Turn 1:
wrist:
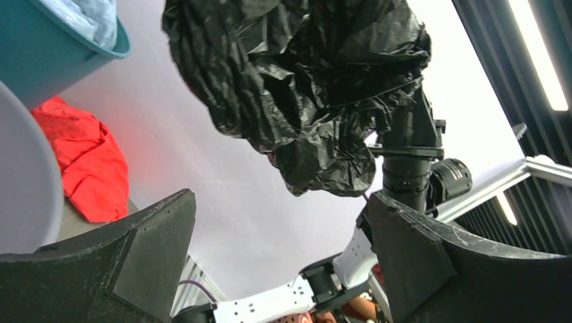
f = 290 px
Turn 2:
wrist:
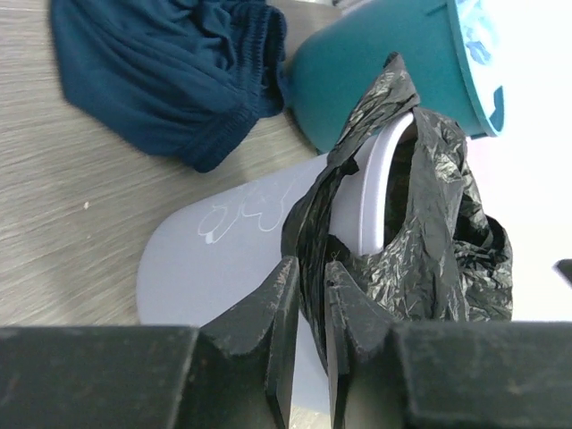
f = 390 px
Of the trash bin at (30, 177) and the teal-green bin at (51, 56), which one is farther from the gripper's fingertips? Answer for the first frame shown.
the teal-green bin
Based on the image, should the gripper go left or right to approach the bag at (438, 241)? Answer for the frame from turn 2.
right
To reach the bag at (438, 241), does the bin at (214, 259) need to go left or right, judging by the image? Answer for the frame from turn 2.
right
